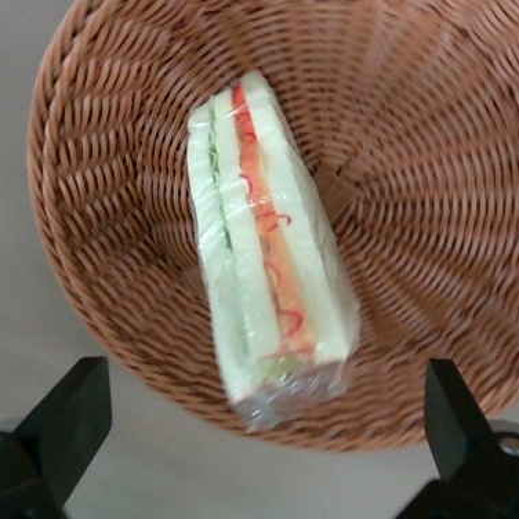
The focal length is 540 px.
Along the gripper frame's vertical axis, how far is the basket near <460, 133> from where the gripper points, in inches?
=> up 2.5
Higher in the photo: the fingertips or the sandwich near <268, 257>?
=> the sandwich near <268, 257>
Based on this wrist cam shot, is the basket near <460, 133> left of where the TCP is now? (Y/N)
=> N
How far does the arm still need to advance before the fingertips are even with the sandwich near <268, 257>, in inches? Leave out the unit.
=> 2.2
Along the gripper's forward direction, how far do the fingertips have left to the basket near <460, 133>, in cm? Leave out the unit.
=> 12.6
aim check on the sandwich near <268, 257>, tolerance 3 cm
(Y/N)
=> Y
